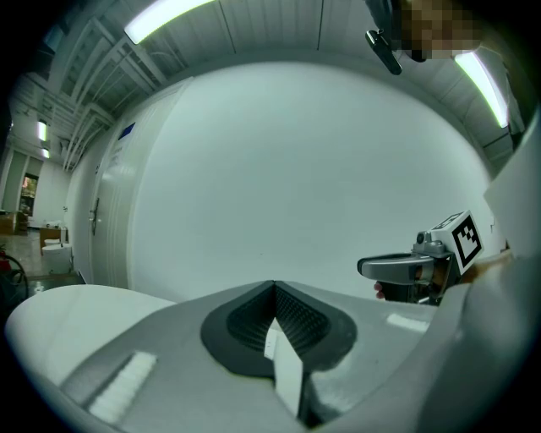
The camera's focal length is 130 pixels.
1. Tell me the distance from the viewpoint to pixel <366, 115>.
408 mm.
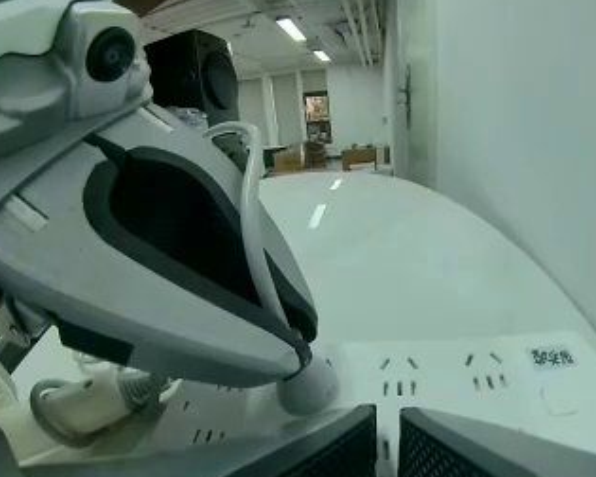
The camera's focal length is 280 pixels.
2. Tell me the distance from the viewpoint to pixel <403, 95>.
1364 mm.
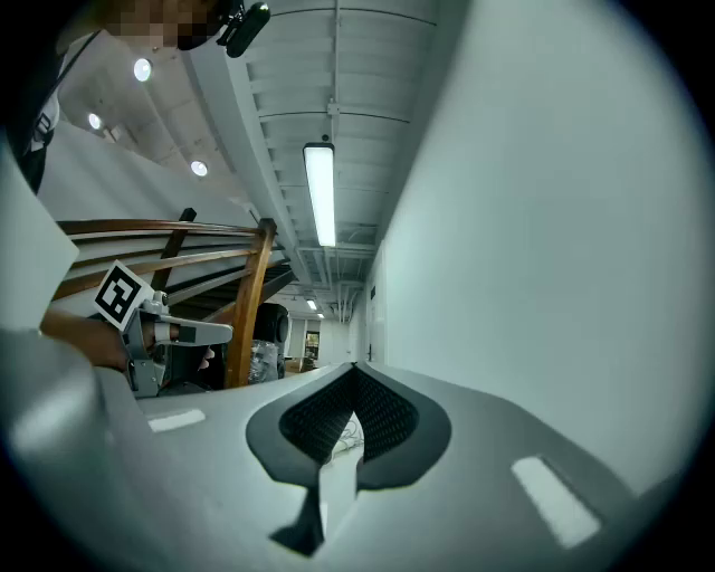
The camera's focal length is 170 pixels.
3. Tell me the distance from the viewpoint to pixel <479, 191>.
394 mm.
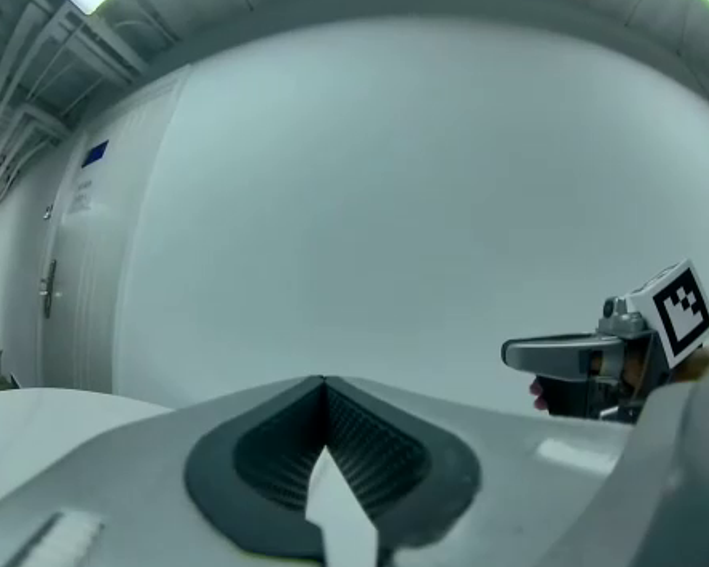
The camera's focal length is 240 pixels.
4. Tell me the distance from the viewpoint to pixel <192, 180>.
612 mm.
